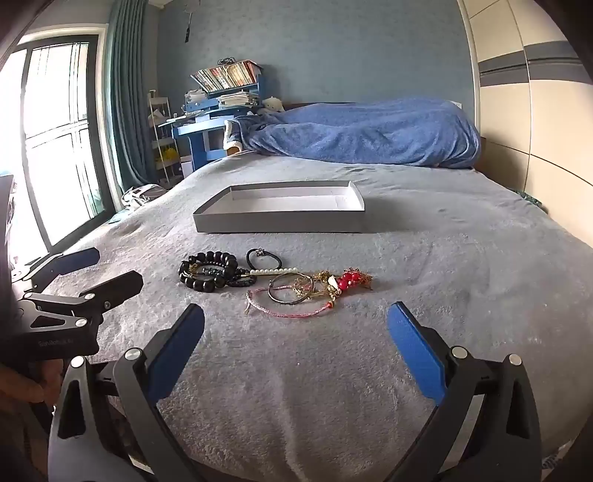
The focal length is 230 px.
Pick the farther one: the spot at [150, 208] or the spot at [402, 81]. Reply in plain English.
Measured from the camera, the farther of the spot at [150, 208] and the spot at [402, 81] is the spot at [402, 81].
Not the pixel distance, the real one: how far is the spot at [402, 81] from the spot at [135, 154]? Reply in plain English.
The vector from the spot at [402, 81] to the spot at [135, 154] has a length of 2428 mm.
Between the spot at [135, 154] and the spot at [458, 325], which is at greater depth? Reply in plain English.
Depth comparison of the spot at [135, 154] and the spot at [458, 325]: the farther is the spot at [135, 154].
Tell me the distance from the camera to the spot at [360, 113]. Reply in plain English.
The camera's distance to the spot at [360, 113] comes out to 1119 mm.
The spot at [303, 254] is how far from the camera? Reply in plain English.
The spot at [303, 254] sits 307 mm from the camera.
